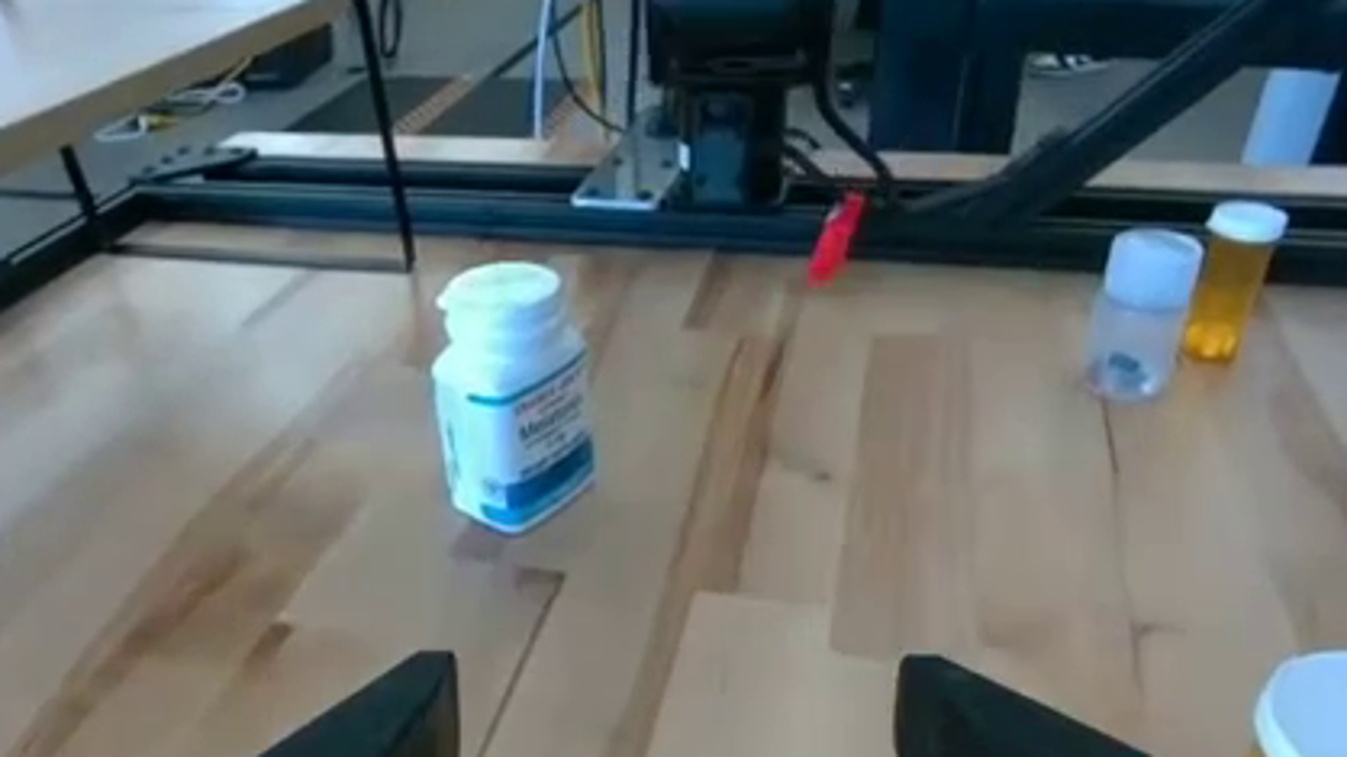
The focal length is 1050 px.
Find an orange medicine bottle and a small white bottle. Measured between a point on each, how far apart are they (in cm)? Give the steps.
Orange medicine bottle: at (1245, 227), depth ≈ 41.0 cm
Small white bottle: at (507, 365), depth ≈ 33.7 cm
Gap across the image ≈ 29.4 cm
Depth gap = 41.0 − 33.7 = 7.3 cm
Total distance = √(gap across the image² + depth gap²) = √(29.4² + 7.3²) = 30.3 cm
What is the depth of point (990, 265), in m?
0.527
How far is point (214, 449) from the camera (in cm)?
42.6
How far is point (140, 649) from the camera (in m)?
0.332
